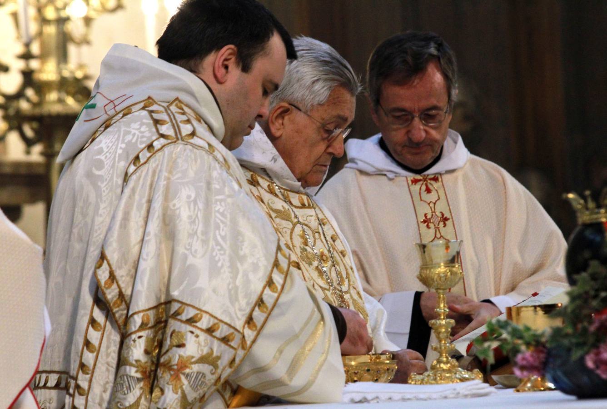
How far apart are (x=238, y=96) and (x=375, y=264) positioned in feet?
10.6

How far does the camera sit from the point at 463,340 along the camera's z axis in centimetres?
721

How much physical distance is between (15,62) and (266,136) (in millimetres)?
6947

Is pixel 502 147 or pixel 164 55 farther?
pixel 502 147

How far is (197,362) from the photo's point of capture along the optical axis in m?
4.68

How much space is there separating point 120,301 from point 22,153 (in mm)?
8983

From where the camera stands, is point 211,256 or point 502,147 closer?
point 211,256

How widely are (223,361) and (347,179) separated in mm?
4835

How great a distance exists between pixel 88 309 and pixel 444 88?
4.38 metres

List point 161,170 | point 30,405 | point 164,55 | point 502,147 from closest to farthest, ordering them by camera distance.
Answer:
point 30,405, point 161,170, point 164,55, point 502,147

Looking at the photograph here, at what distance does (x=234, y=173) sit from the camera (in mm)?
5250

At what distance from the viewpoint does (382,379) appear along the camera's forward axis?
5586mm

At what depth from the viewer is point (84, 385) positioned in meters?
4.84

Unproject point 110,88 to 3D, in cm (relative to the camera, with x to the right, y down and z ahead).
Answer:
(-55, -33, 563)

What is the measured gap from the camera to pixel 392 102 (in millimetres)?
9008

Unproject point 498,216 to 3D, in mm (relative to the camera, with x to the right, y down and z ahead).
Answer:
(926, 59, 9367)

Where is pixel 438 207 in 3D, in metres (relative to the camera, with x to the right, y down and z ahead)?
(0.64, 0.02, 9.35)

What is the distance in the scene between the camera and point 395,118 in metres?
9.05

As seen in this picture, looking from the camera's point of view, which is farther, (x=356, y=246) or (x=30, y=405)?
(x=356, y=246)

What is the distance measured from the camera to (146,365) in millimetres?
4770

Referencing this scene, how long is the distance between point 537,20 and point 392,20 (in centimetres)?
144

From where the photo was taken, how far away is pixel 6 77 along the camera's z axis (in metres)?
13.8

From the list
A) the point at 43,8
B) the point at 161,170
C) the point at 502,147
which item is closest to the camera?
the point at 161,170
